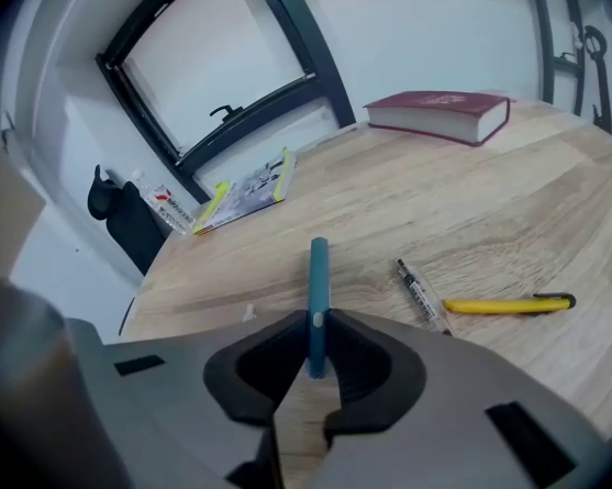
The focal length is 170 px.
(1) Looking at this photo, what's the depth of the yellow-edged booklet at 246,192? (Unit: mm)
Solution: 356
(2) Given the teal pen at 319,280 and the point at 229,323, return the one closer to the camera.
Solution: teal pen at 319,280
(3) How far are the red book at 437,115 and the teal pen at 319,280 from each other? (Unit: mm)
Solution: 305
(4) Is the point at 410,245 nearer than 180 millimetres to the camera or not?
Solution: Yes
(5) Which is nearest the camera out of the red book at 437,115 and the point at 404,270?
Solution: point at 404,270
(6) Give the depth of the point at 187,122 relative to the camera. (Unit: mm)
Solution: 640
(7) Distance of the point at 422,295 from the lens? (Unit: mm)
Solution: 95
